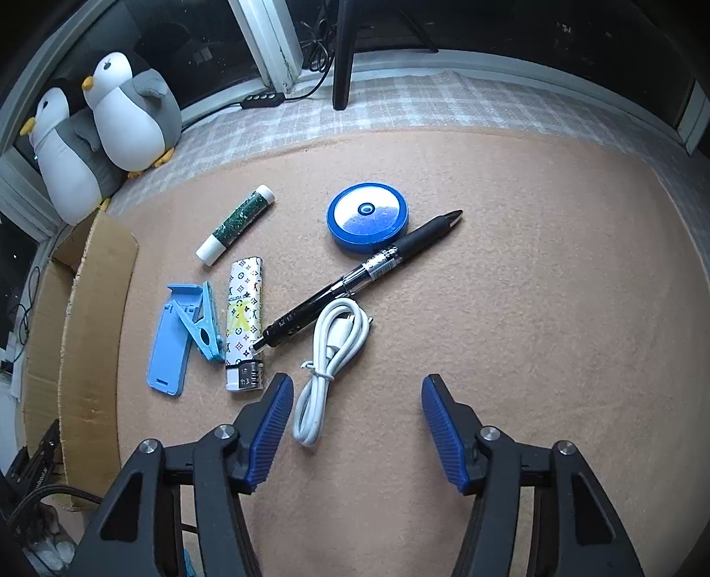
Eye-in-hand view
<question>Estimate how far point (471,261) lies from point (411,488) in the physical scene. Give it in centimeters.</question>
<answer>12.9</answer>
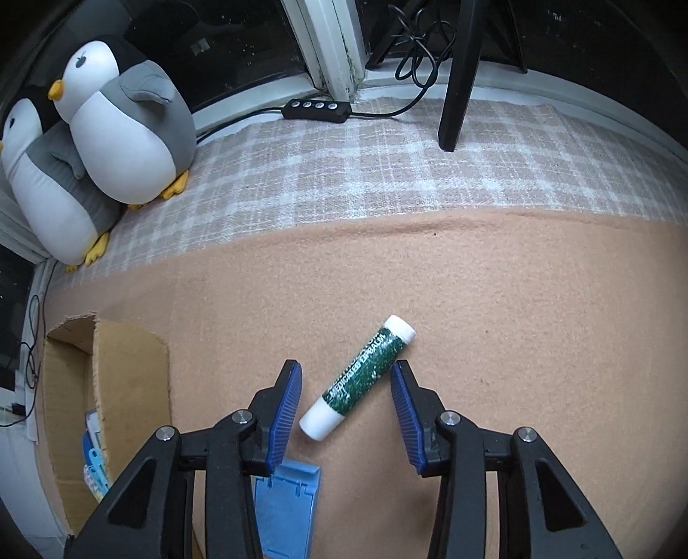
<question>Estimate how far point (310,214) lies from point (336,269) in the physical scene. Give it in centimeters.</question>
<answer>4.8</answer>
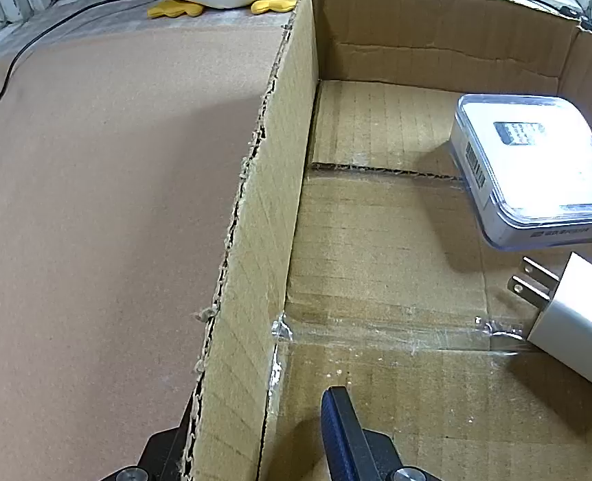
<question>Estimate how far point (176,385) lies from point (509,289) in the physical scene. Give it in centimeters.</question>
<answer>13.3</answer>
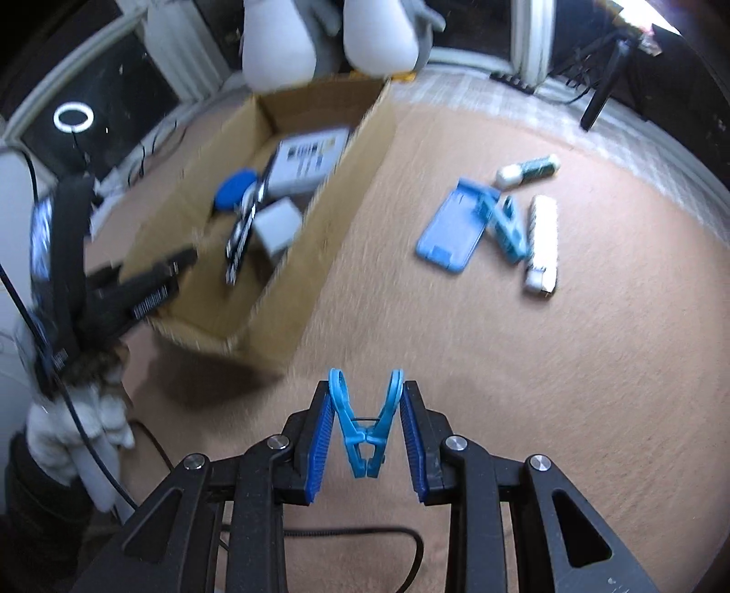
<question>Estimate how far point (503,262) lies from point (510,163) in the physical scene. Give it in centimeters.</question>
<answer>11.5</answer>
